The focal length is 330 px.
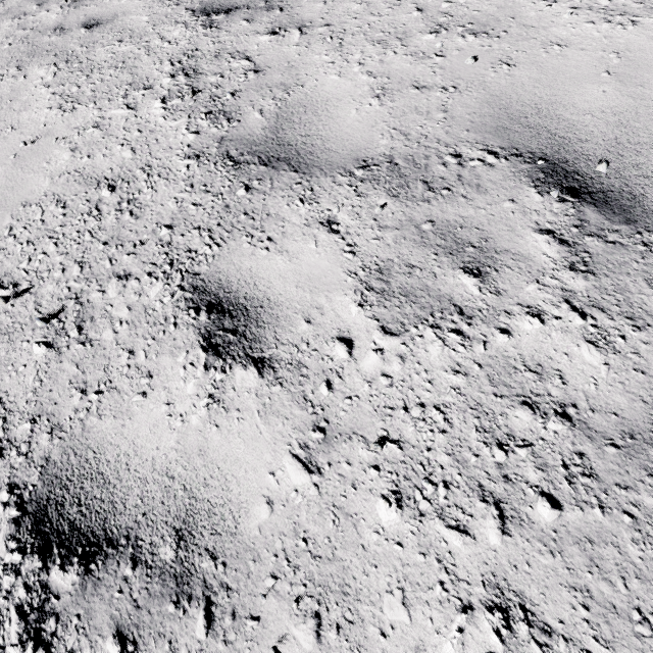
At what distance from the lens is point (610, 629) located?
1.00 metres

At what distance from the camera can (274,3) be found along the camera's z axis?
295cm

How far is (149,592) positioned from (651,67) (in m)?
3.72

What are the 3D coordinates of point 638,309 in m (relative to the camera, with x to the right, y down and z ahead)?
(1.32, -0.07, 1.39)

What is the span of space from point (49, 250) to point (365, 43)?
265 centimetres

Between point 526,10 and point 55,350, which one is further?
point 526,10

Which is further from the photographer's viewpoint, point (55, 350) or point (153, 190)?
point (153, 190)

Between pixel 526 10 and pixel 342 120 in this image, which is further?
pixel 526 10

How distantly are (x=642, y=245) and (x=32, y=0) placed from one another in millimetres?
6602

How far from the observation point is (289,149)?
82.6 inches

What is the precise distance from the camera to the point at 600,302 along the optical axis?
1.42m

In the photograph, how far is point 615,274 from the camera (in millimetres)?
1463

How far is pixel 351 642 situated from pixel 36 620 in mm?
1161

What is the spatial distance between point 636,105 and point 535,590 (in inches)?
98.8

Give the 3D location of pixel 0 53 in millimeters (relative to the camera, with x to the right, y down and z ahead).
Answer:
(-3301, -2764, 3307)

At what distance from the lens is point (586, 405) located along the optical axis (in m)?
1.26

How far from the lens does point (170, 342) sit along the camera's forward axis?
5.33 feet

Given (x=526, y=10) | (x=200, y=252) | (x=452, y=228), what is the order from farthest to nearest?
1. (x=526, y=10)
2. (x=200, y=252)
3. (x=452, y=228)

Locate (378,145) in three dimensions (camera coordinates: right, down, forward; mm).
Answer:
(316, -1110, 2002)

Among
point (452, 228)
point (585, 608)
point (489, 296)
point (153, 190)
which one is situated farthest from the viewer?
point (153, 190)

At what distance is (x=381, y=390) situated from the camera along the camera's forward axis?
1394mm

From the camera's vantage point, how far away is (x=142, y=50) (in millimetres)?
2896

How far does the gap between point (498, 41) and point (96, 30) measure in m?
3.74
